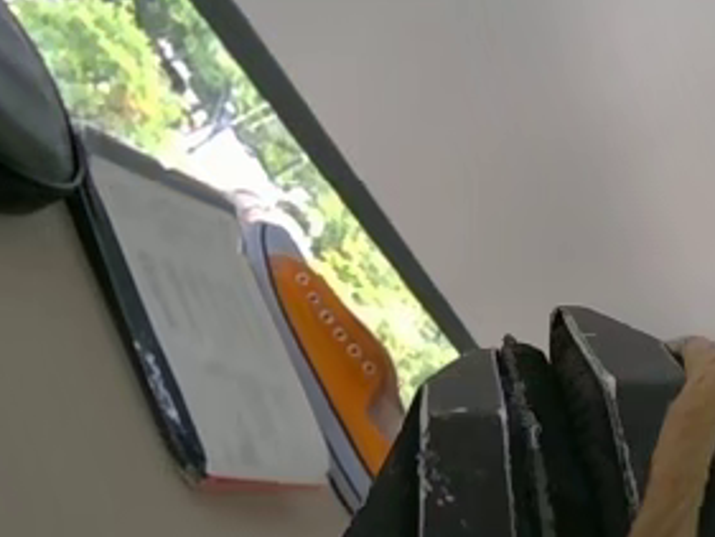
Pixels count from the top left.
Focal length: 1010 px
The estimated depth of the point at (622,497) from the camera is 0.062 m.
Comparing the point at (347,362) and the point at (690,408), the smaller distance from the camera belongs to the point at (690,408).
Comparing how far the point at (34,148) and the point at (469,90) are from the camera, the nearer is the point at (34,148).
